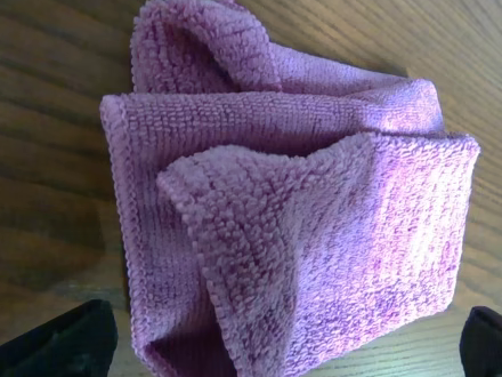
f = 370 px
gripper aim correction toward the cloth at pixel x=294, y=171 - Right: 3 millimeters and up: 35 millimeters
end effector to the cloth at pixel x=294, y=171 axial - 16 millimeters
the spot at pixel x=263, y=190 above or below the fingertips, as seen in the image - Above
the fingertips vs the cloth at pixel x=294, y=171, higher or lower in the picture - Lower
